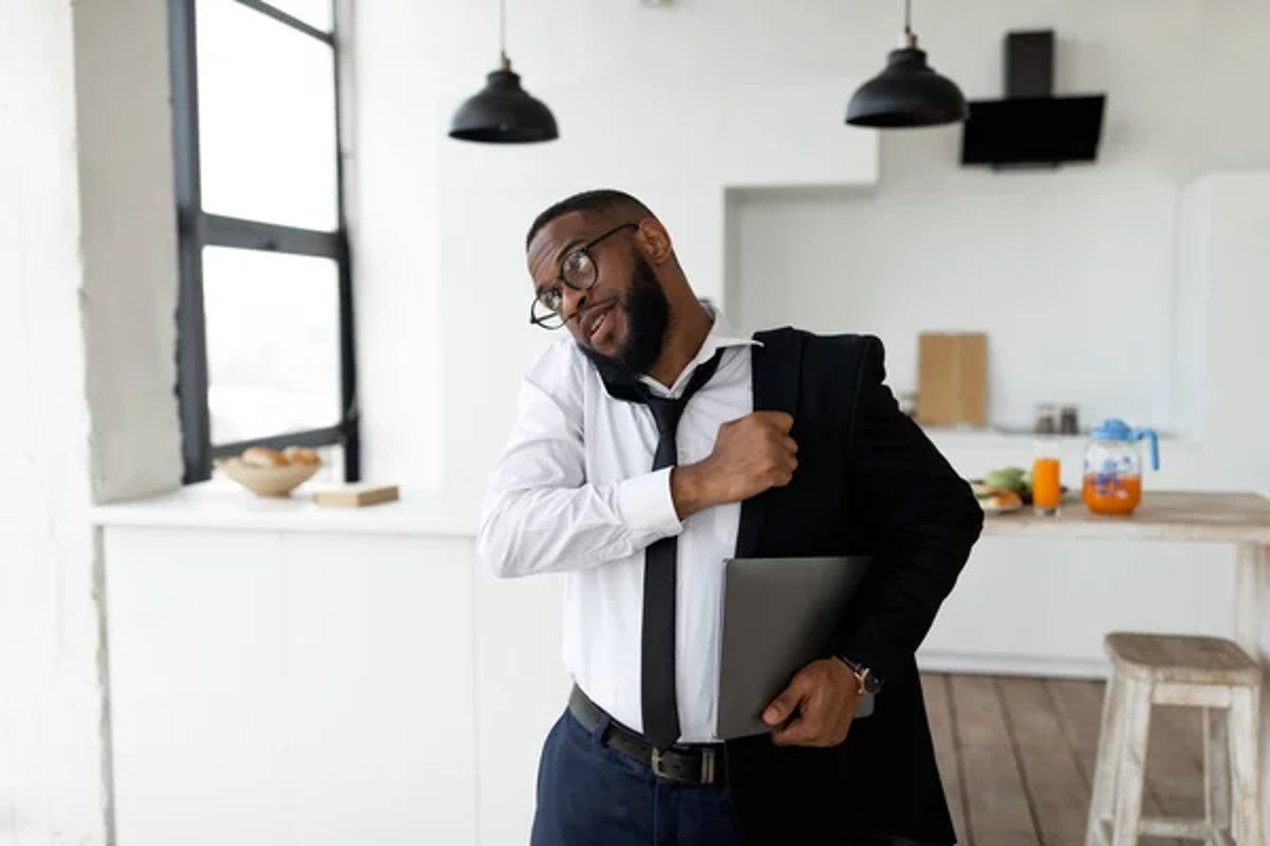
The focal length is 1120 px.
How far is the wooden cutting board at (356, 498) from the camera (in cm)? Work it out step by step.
Opposite edges: (313, 497), (399, 495)
Physical size ~ 19.9 cm
Apparent size = sqrt((399 - 313)**2 + (497 - 495)**2) = 86 px
Distance from the camera = focal length * physical size / apparent size = 1120 * 19.9 / 86 = 259.2 cm
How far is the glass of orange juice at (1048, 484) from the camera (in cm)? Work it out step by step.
Opposite edges: (1045, 455), (1047, 513)
Physical size ~ 14.4 cm
Apparent size = sqrt((1047 - 1045)**2 + (513 - 455)**2) = 58 px
Distance from the camera = focal length * physical size / apparent size = 1120 * 14.4 / 58 = 278.1 cm
